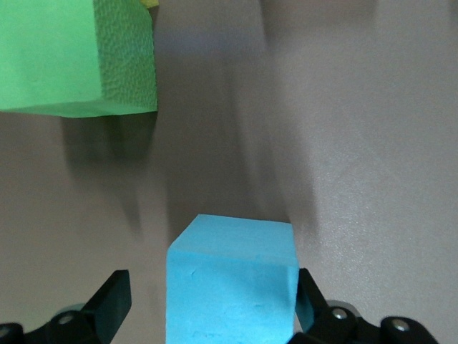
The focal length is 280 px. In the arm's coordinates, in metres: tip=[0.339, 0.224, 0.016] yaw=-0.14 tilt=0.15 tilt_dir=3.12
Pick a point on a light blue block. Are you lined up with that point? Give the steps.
Light blue block: pixel (232, 268)
Spot straight below the gripper: (212, 274)
Offset right in the picture ≈ 0.017 m
Offset up in the picture ≈ 0.021 m
Picture right, in the arm's axes = (cos(yaw), sin(yaw)) = (cos(-0.14), sin(-0.14)) = (0.990, -0.140)
Picture up, in the arm's axes = (-sin(yaw), cos(yaw)) = (0.140, 0.990)
Move = offset right × picture right + offset up × picture up = 0.017 × (0.990, -0.140) + 0.021 × (0.140, 0.990) = (0.020, 0.018) m
Goal = tip + move = (0.339, 0.224) + (0.020, 0.018) = (0.359, 0.242) m
Distance to move = √(0.020² + 0.018²) = 0.027 m
Lined up (within 0.02 m)? 0.027 ≥ 0.02, so no
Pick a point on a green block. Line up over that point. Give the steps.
Green block: pixel (76, 59)
Spot straight below the gripper: (212, 274)
Offset right in the picture ≈ -0.049 m
Offset up in the picture ≈ 0.114 m
Picture right, in the arm's axes = (cos(yaw), sin(yaw)) = (cos(-0.14), sin(-0.14)) = (0.990, -0.140)
Picture up, in the arm's axes = (-sin(yaw), cos(yaw)) = (0.140, 0.990)
Move = offset right × picture right + offset up × picture up = -0.049 × (0.990, -0.140) + 0.114 × (0.140, 0.990) = (-0.033, 0.120) m
Goal = tip + move = (0.339, 0.224) + (-0.033, 0.120) = (0.306, 0.344) m
Distance to move = √((-0.033)² + 0.120²) = 0.124 m
Lined up before moving (within 0.02 m)? 0.124 ≥ 0.02, so no
